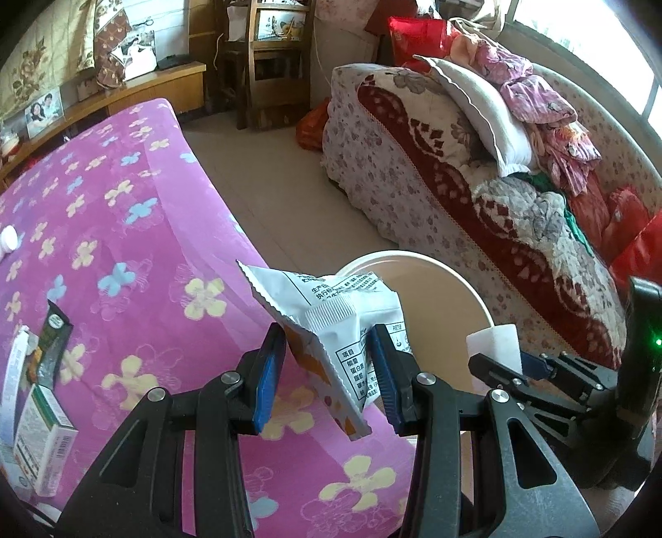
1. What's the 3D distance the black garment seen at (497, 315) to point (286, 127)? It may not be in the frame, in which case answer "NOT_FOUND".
NOT_FOUND
